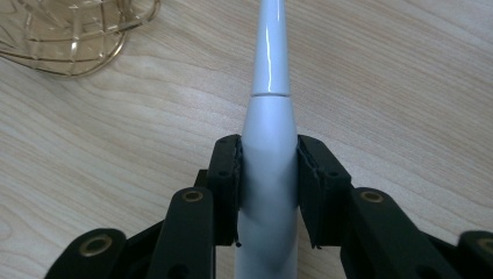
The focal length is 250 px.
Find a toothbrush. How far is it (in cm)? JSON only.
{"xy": [265, 258], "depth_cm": 9.2}
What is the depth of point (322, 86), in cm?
13.7
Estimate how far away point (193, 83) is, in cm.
14.3
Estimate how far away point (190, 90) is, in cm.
14.3
